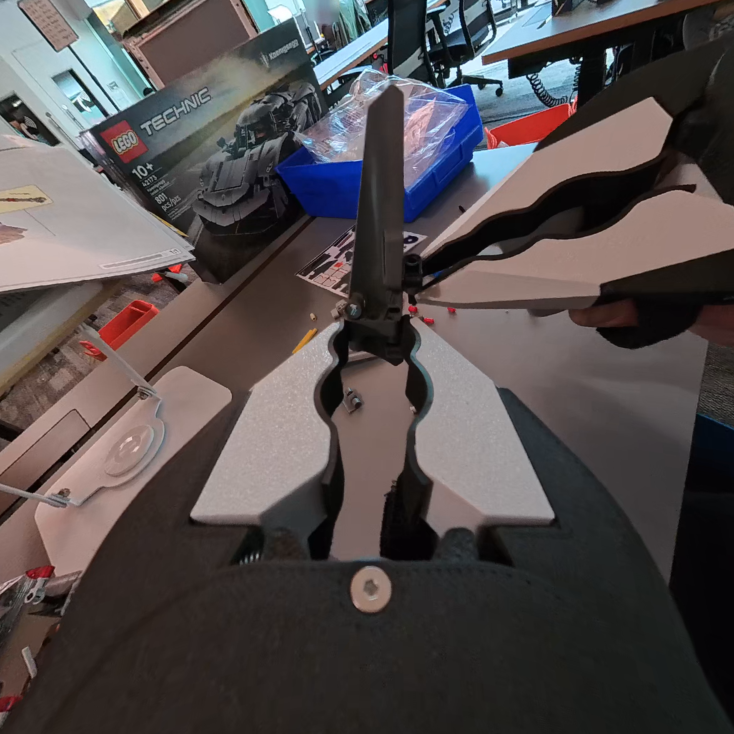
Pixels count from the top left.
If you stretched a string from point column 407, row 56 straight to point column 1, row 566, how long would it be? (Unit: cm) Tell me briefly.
~269.5 centimetres

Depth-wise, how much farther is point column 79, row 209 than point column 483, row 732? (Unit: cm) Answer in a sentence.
Point column 79, row 209 is farther by 30.1 centimetres.

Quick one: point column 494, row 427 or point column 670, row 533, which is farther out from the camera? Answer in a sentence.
Point column 670, row 533 is farther.

